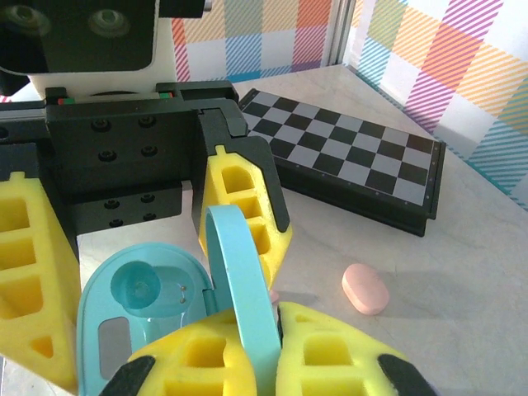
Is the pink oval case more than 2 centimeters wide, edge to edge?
yes
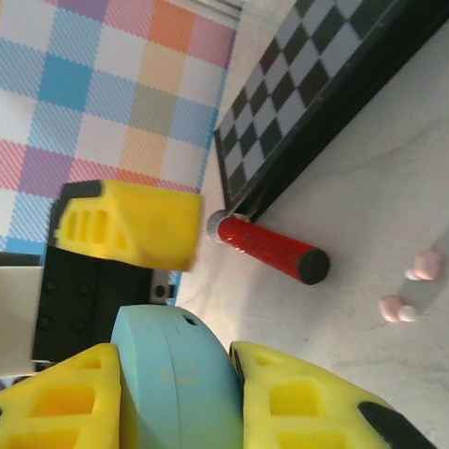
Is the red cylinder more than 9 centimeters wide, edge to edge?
no
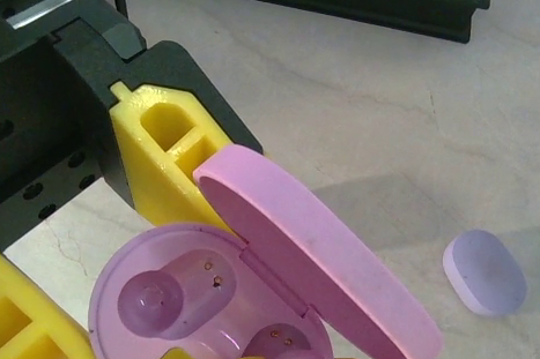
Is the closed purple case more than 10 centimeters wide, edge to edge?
no
